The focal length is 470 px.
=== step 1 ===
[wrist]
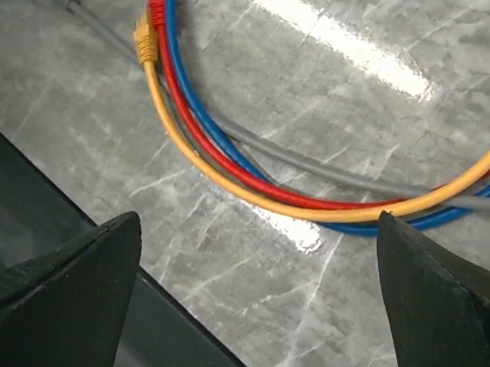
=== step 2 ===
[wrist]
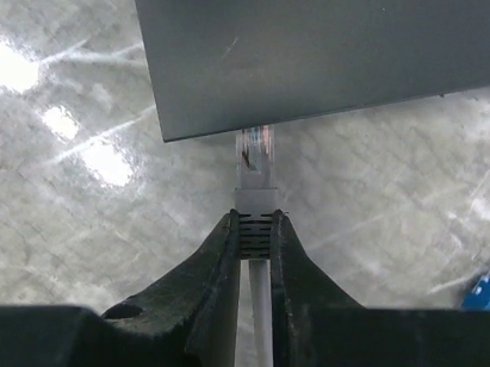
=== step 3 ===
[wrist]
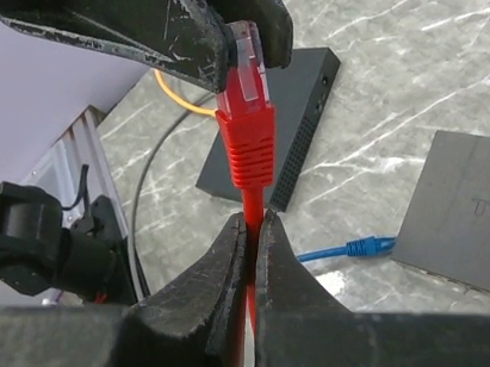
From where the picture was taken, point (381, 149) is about 38 centimeters away.
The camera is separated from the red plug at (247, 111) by 12 centimeters.
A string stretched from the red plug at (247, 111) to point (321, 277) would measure 28 centimeters.
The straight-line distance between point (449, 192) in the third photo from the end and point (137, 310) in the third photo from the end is 19 centimeters.
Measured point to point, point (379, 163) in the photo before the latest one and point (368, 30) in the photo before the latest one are 5 centimeters apart.
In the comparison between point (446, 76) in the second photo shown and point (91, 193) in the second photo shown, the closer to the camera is point (446, 76) in the second photo shown.
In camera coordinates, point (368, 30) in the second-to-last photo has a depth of 13 centimeters.
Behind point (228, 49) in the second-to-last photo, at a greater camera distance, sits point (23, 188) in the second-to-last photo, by 3 centimeters.
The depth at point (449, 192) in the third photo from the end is 21 centimeters.
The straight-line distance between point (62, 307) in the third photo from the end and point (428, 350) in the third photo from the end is 8 centimeters.
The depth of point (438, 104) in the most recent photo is 37 centimeters.
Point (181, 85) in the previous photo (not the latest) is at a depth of 13 centimeters.
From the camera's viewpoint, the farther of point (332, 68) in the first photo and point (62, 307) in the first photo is point (332, 68) in the first photo.
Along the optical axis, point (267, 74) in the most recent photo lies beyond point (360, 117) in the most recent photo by 6 centimeters.
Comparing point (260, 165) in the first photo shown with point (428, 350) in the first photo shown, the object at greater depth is point (260, 165) in the first photo shown.
